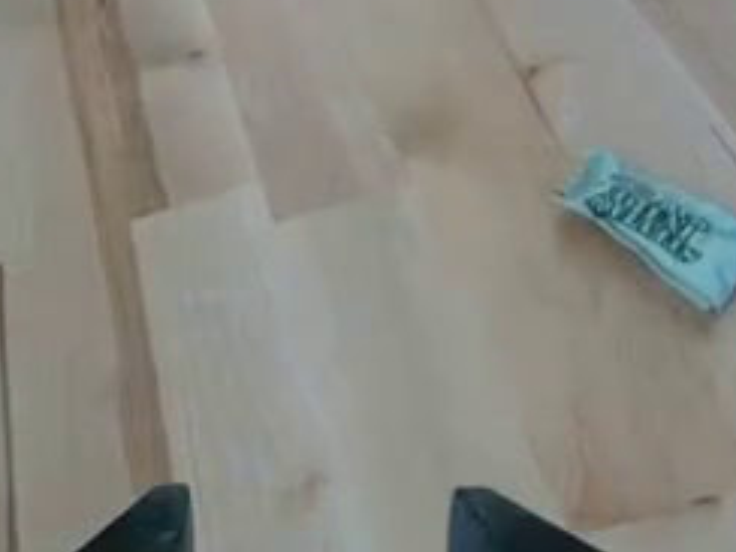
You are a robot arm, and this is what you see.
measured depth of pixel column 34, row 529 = 24.0 centimeters
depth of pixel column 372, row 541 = 22.8 centimeters
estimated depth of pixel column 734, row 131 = 29.8 centimeters
